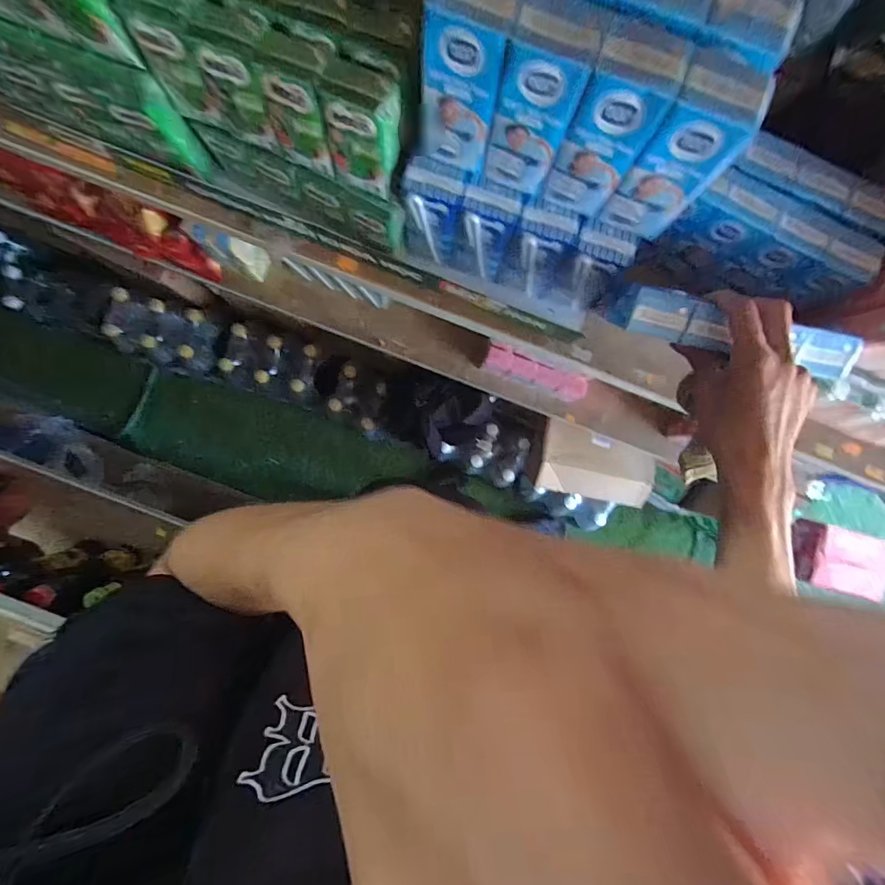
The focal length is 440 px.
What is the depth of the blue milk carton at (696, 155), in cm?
30.1
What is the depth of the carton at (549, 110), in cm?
30.5
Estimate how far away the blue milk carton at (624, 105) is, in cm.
30.2
